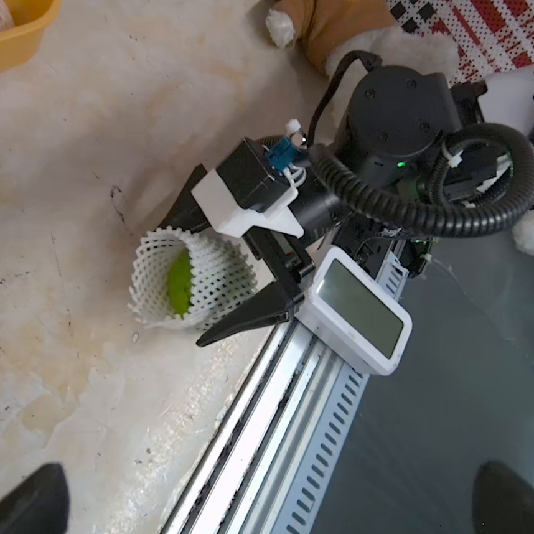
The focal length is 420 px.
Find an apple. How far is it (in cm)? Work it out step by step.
Position in the image: (179, 286)
Edge pixels: (178, 315), (180, 251)
Size in pixels = sqrt((180 - 178)^2 + (315 - 251)^2) = 64 px
Real size ≈ 4.8 cm
Distance = focal length * real size / size in pixels = 420 * 4.8 / 64 = 31.5 cm
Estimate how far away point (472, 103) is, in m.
0.322
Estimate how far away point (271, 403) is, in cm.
41.1
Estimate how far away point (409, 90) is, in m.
0.264
